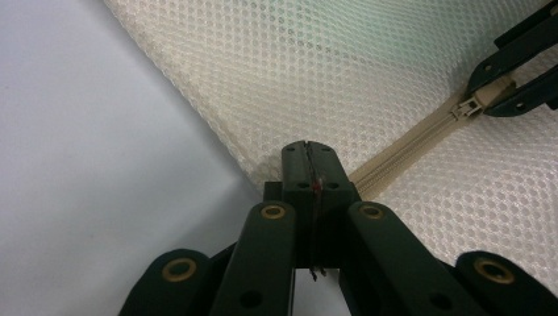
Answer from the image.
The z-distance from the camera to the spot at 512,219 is 11.7 cm.
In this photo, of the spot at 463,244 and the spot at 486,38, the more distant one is the spot at 486,38.
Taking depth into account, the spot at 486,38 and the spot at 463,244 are 12.0 cm apart.
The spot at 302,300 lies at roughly 10.0 cm from the camera.
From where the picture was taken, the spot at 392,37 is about 15.0 cm away.
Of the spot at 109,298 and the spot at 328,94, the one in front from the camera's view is the spot at 109,298.
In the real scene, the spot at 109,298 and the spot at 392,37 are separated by 16.9 cm, point to point.
